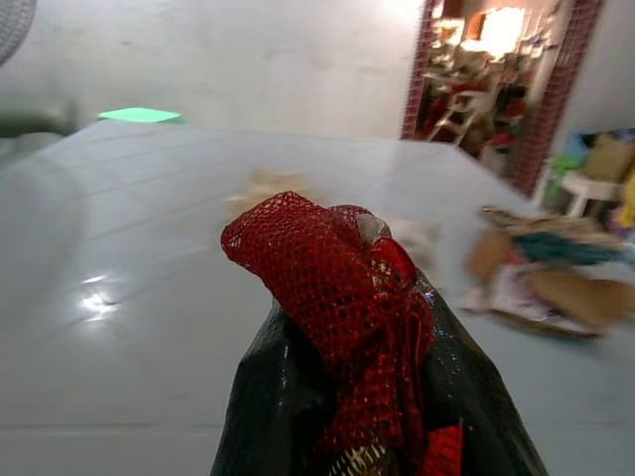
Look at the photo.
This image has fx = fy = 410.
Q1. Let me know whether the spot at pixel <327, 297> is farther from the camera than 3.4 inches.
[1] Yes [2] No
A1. [2]

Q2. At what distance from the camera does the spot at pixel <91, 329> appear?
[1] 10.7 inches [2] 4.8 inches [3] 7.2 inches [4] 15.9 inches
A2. [1]

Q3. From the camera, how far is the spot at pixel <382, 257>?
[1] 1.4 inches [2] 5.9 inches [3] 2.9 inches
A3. [3]

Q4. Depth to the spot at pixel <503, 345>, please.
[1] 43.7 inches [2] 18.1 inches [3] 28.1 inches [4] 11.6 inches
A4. [4]

